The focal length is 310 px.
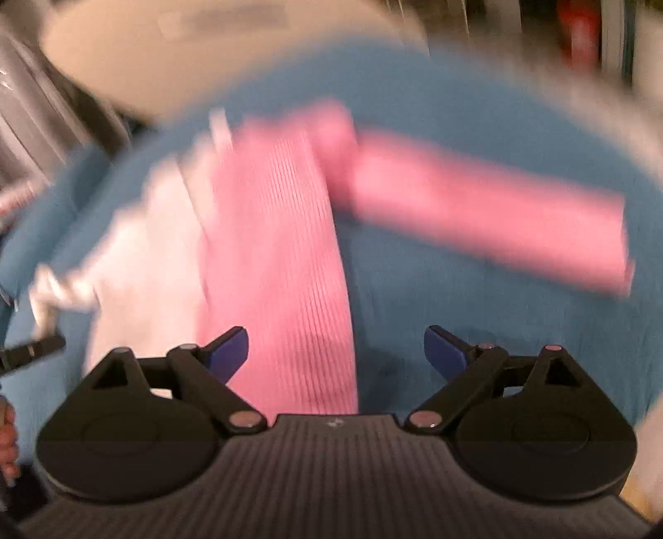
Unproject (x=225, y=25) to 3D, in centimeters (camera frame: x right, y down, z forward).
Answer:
(-37.9, -80.5, 71.5)

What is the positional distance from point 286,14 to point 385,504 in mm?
1144

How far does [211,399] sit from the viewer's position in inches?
2.60

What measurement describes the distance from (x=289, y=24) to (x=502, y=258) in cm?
103.3

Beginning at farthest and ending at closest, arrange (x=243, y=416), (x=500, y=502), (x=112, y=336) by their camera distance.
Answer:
(x=112, y=336)
(x=243, y=416)
(x=500, y=502)

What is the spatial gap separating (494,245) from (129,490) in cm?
24.8

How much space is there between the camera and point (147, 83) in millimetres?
775

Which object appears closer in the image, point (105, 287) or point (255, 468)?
point (255, 468)

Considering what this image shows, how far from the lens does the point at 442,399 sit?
67mm

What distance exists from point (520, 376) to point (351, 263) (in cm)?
18.0

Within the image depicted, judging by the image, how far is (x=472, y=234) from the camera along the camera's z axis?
0.739ft

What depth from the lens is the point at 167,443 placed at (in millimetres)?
47

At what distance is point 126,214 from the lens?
1.458 feet

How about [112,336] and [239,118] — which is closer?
[112,336]

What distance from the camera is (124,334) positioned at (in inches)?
11.51

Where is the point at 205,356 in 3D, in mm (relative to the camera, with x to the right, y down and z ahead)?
(-47, 29, 97)

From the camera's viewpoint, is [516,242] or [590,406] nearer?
[590,406]

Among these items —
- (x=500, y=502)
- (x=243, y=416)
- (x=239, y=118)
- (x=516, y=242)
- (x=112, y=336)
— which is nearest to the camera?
(x=500, y=502)

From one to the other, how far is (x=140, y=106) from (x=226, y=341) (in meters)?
1.180

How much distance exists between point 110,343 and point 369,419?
377mm

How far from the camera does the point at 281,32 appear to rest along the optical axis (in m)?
0.792

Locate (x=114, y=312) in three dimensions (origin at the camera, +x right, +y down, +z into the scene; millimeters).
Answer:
(-289, 51, 315)

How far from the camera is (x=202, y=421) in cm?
5.5
